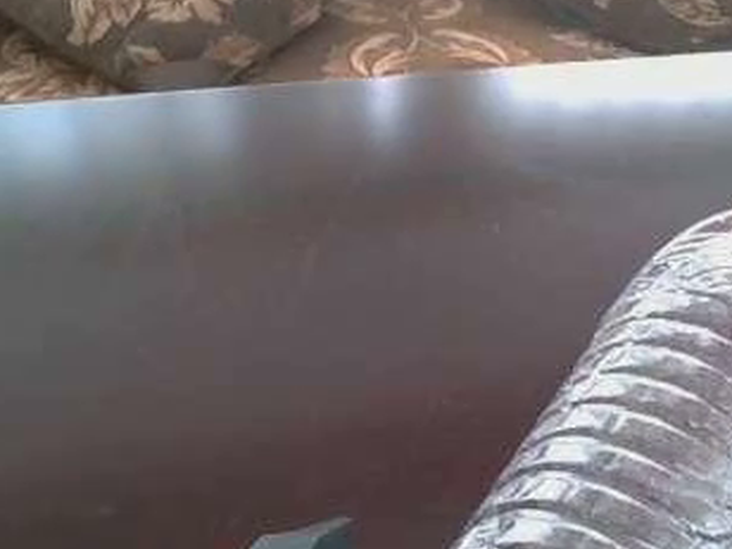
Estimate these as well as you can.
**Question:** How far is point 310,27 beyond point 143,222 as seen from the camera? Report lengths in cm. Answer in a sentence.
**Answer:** The distance from the camera to point 310,27 minus the distance to point 143,222 comes out to 83.6 cm.

